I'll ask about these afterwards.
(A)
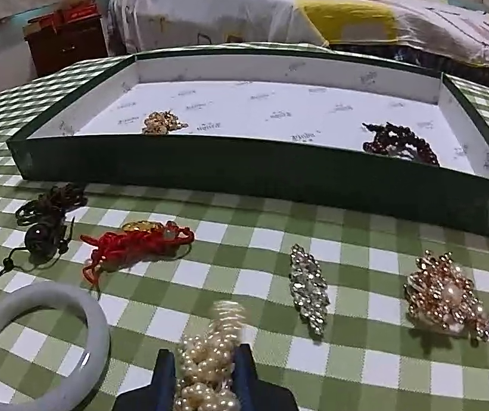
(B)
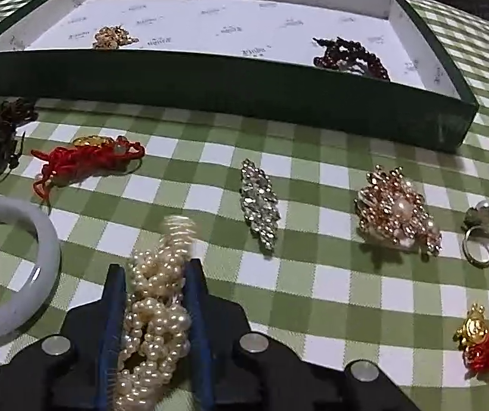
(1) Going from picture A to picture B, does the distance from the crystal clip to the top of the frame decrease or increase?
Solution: Decrease
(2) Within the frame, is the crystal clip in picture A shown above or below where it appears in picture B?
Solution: Below
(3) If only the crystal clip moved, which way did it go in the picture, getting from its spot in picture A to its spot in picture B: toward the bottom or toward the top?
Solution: Toward the top
